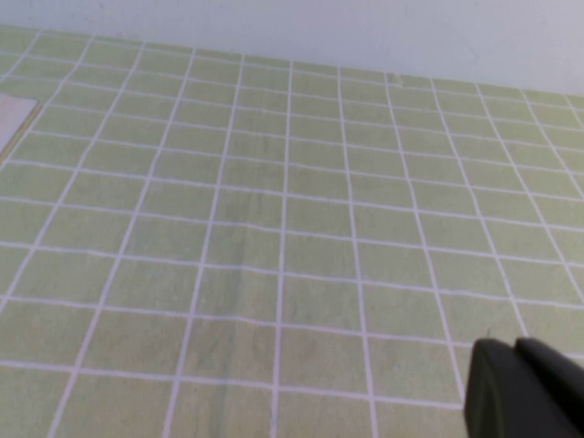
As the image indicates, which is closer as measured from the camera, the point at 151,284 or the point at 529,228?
the point at 151,284

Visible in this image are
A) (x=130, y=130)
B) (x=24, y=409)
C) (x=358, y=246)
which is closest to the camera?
(x=24, y=409)

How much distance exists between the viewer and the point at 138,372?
269 millimetres

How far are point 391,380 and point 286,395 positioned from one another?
0.184ft

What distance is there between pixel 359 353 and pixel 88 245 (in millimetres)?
169

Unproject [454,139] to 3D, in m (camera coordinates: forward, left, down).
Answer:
(0.486, -0.144, -0.081)

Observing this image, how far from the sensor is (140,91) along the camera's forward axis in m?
0.474

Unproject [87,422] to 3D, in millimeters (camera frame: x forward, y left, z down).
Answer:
(247, 90, 84)

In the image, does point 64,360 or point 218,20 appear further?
point 218,20

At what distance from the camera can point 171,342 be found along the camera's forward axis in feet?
0.933

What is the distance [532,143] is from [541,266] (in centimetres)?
16.9

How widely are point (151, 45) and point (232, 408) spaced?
402 mm

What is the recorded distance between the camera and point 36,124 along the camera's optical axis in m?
0.416

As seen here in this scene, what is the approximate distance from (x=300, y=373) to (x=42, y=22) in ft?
1.475

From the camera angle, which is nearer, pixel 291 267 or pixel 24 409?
pixel 24 409

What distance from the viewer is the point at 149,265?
323mm

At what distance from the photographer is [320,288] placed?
0.328m

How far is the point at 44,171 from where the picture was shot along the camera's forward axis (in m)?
0.375

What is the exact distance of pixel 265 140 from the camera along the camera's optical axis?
1.453ft

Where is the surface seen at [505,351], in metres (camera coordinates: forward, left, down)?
(0.107, -0.041, 0.023)

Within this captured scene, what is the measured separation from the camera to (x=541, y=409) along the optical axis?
0.087 m

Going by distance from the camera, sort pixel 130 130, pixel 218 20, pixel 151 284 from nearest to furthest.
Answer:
pixel 151 284 < pixel 130 130 < pixel 218 20

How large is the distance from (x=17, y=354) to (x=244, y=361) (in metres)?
0.108
